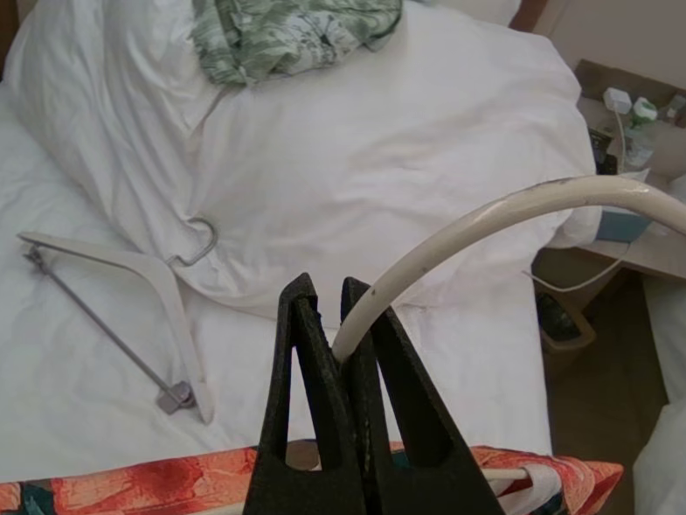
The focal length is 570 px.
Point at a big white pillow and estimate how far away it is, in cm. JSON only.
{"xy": [331, 160], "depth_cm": 81.6}
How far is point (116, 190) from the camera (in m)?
0.947
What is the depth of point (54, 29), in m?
1.023
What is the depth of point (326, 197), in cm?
82.2
